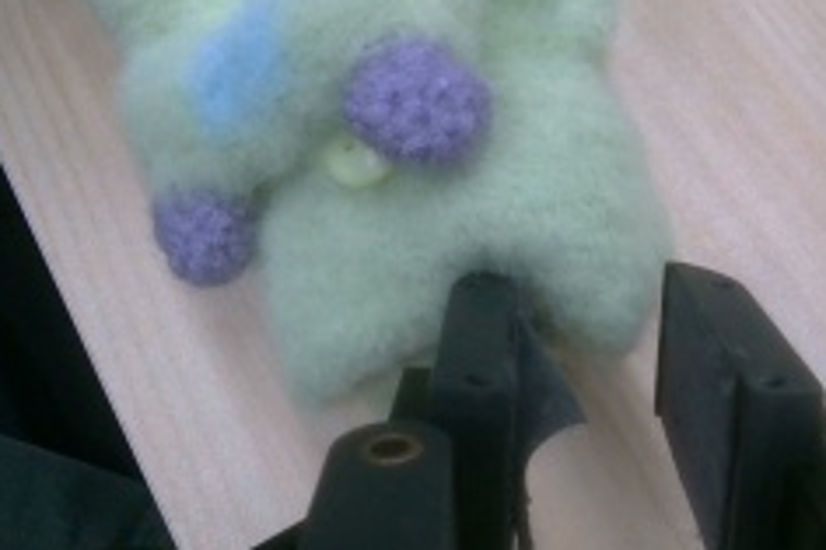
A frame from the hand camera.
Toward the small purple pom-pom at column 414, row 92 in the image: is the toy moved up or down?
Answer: Down.
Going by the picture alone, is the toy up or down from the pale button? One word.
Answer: Up.
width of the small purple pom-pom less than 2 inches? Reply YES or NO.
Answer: YES.
